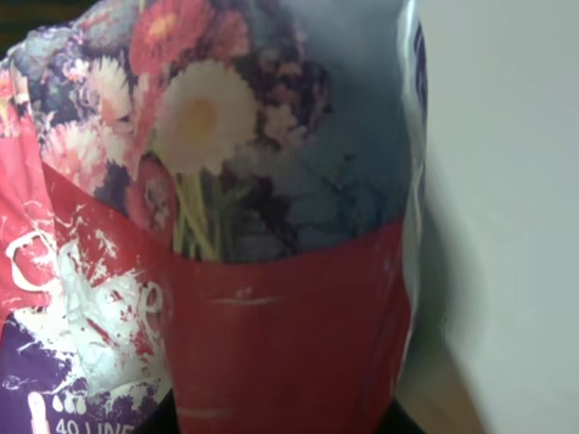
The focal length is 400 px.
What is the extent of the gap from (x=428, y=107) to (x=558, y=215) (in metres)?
0.21

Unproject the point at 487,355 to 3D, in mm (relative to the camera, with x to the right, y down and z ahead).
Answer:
(295, 208, 598)

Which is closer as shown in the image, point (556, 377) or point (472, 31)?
point (472, 31)

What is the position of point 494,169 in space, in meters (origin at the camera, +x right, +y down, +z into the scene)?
(0.262, -0.061, 0.513)

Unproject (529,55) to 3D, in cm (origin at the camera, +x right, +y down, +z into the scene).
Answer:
(26.9, -18.1, 44.9)

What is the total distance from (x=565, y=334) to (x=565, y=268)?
0.301ft

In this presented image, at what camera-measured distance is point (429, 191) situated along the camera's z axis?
0.59m

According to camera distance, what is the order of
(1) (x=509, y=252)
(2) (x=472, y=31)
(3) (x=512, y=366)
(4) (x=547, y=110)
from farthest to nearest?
(3) (x=512, y=366)
(1) (x=509, y=252)
(2) (x=472, y=31)
(4) (x=547, y=110)

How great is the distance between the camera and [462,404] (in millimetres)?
639

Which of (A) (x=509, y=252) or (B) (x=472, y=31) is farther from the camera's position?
(A) (x=509, y=252)

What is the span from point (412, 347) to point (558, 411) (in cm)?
19.8

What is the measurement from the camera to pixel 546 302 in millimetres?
511

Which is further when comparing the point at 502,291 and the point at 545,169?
the point at 502,291

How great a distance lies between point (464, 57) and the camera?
503mm

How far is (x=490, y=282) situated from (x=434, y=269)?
0.276 feet

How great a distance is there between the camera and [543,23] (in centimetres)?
43.2

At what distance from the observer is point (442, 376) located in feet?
2.08

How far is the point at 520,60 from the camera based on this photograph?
0.46 meters

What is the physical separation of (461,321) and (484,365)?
2.85 inches

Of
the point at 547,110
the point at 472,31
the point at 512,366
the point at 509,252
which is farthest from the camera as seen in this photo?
the point at 512,366

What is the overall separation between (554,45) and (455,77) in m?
0.11

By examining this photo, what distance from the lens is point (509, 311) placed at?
1.812ft

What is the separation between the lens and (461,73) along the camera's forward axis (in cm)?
51.1
